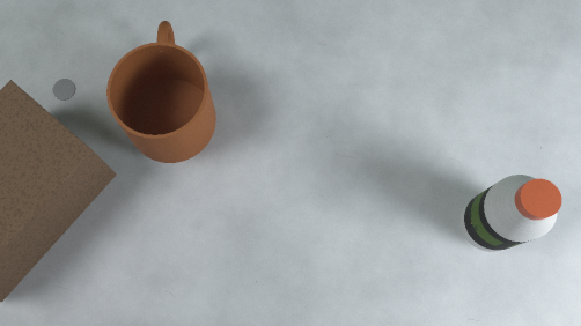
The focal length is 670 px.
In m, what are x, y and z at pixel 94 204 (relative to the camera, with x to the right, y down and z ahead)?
(-0.193, 0.041, 0.641)

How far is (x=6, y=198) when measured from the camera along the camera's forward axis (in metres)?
0.544

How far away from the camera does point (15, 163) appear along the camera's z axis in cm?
55.2

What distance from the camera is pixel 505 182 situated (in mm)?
562

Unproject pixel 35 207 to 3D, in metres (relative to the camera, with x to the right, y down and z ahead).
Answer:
(-0.214, 0.038, 0.543)

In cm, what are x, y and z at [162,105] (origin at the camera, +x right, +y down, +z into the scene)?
(-12.9, -5.8, 66.2)

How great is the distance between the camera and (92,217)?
637 millimetres

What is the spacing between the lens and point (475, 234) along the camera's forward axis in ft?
2.015

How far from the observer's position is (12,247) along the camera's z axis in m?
0.550

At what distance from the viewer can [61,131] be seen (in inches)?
22.03

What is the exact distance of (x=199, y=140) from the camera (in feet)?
2.051

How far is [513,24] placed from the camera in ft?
2.286
